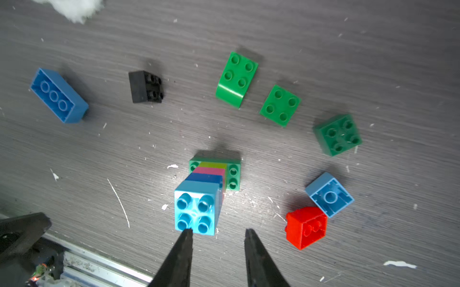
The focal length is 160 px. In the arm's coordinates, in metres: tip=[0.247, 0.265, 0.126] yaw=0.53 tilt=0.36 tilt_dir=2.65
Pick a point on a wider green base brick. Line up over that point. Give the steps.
Wider green base brick: at (234, 174)
Going straight down, the gripper lands at: (238, 177)
Offset right in the image ~ -0.004 m
Offset up in the image ~ 0.003 m
Image right, in the arm's axes = (cos(yaw), sin(yaw)) = (cos(0.53), sin(0.53)) = (0.863, 0.506)
Image up, in the arm's axes = (-sin(yaw), cos(yaw)) = (-0.506, 0.863)
Move = offset right * image right + offset up * image up = -0.004 * (0.863, 0.506) + 0.003 * (-0.506, 0.863) = (-0.005, 0.001) m
Goal = tip + move = (0.247, 0.265) + (-0.005, 0.001) = (0.242, 0.266) m
Distance to move = sqrt((-0.005)**2 + 0.001**2) = 0.005 m
Already lined up (within 0.02 m)? 0.005 < 0.02, so yes
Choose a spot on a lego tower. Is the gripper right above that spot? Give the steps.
Lego tower: at (197, 208)
Going straight down, the gripper lands at: (238, 177)
Offset right in the image ~ -0.023 m
Offset up in the image ~ 0.003 m
Image right, in the arm's axes = (cos(yaw), sin(yaw)) = (cos(0.53), sin(0.53)) = (0.863, 0.506)
Image up, in the arm's axes = (-sin(yaw), cos(yaw)) = (-0.506, 0.863)
Move = offset right * image right + offset up * image up = -0.023 * (0.863, 0.506) + 0.003 * (-0.506, 0.863) = (-0.021, -0.009) m
Goal = tip + move = (0.247, 0.265) + (-0.021, -0.009) = (0.226, 0.256) m
Distance to move = sqrt((-0.021)**2 + (-0.009)**2) = 0.023 m
Lined up (within 0.02 m)? 0.023 >= 0.02, so no
